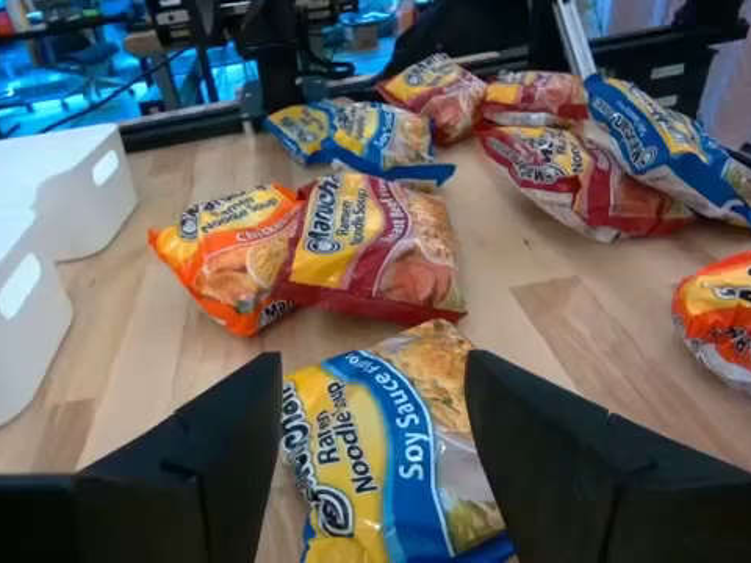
Determine whether the orange Maruchan packet at (224, 247) lies to the right or left of the gripper in image coordinates. Answer: left
In this photo, which way must the blue packet at (670, 155) travel vertically to reach the orange Maruchan packet at (224, 247): up or down? Answer: down
With the orange Maruchan packet at (224, 247) as reference, answer right or left: where is the blue packet at (670, 155) in the image? Answer: right
